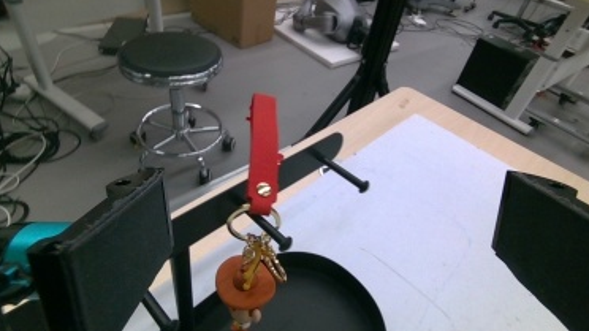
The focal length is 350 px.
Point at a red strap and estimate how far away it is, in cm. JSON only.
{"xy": [266, 157], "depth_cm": 19.5}
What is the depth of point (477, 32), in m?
3.004
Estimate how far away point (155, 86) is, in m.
1.002
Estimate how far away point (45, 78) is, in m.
1.421
